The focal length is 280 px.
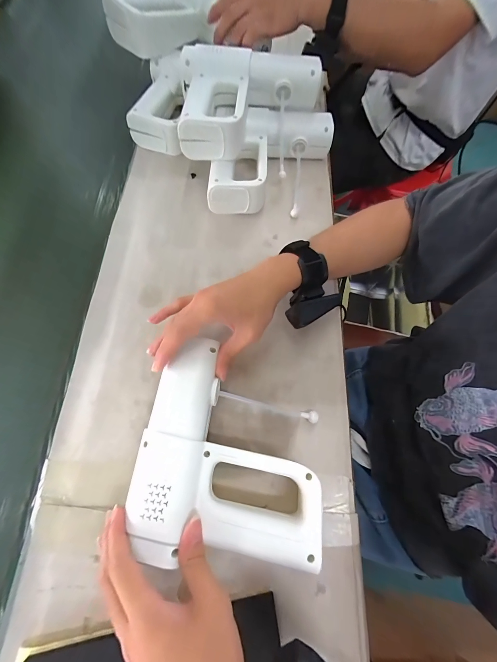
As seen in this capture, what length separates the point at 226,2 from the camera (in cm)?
40.8

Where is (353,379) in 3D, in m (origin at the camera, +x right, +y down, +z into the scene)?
(0.171, 0.079, 0.445)

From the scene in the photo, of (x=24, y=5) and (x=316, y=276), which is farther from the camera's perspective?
(x=24, y=5)

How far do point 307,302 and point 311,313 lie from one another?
0.050 ft

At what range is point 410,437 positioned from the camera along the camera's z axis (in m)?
0.376

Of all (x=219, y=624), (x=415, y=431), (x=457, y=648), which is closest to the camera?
(x=219, y=624)

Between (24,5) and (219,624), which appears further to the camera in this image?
(24,5)

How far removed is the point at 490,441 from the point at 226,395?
30.5cm

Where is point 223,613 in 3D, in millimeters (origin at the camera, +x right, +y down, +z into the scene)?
(-19, 215, 210)

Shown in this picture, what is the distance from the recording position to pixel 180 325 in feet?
0.915

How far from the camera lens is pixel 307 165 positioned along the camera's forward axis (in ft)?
1.597

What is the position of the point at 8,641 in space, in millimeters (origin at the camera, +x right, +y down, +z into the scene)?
(-218, 282, 253)

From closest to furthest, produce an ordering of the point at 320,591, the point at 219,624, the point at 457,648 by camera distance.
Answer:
the point at 219,624, the point at 320,591, the point at 457,648

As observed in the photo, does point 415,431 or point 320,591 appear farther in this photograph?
point 415,431

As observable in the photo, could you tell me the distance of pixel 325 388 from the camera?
35.0 cm

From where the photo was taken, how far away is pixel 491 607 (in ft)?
0.976

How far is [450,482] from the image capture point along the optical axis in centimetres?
34.2

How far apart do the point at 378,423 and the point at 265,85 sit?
1.742ft

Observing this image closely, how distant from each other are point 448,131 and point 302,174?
1.778ft

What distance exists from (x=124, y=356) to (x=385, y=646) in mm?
847

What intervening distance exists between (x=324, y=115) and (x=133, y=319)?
441 millimetres

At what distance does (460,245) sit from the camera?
0.937ft

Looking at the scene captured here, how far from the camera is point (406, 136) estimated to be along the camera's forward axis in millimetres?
711
